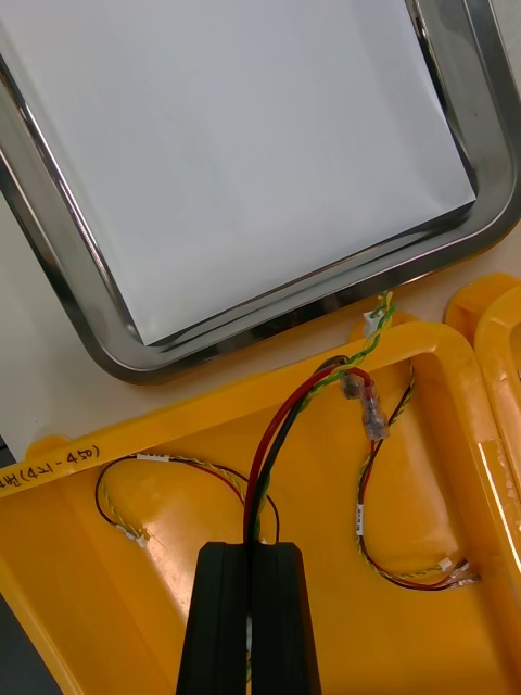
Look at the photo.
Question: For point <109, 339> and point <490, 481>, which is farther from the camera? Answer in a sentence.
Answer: As for point <109, 339> and point <490, 481>, the farther away is point <109, 339>.

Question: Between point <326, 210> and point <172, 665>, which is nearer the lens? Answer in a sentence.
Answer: Between point <172, 665> and point <326, 210>, the one more in the foreground is point <326, 210>.

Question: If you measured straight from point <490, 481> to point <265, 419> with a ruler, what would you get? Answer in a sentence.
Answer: Taking depth into account, point <490, 481> and point <265, 419> are 5.2 inches apart.

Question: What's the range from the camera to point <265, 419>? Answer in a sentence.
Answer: The estimated depth of point <265, 419> from the camera is 11.2 inches.

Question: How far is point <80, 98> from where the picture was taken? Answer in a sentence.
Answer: From the lens, point <80, 98> is about 9.7 inches away.

